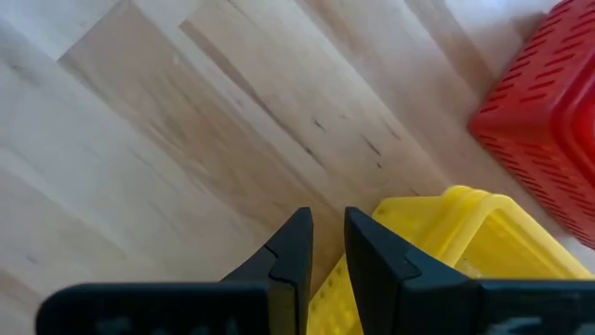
extra depth of point 277,163 over point 263,258: 0.08 metres.
point 19,231 distance from lens: 0.12 metres.
true distance point 277,163 to point 19,231: 0.11 metres.
point 165,196 distance to camera: 0.13 metres.
